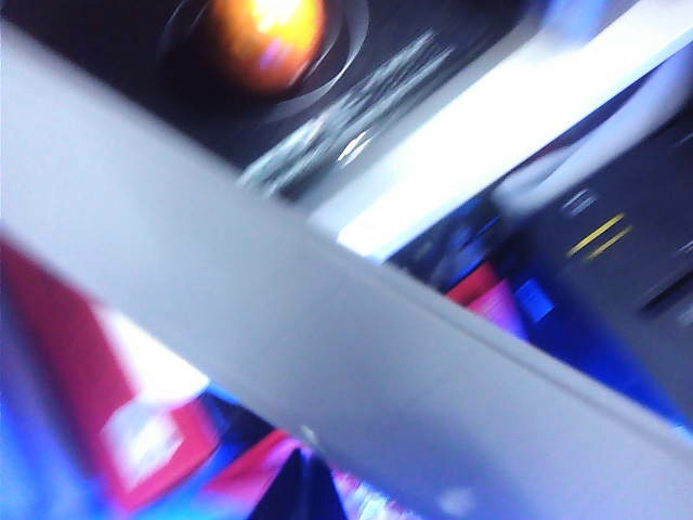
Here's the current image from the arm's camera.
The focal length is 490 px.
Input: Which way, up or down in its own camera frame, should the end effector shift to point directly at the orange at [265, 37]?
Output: The answer is up.
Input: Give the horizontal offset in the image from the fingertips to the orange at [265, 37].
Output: Around 5.6 cm left.
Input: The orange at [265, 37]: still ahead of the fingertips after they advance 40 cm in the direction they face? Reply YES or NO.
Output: NO
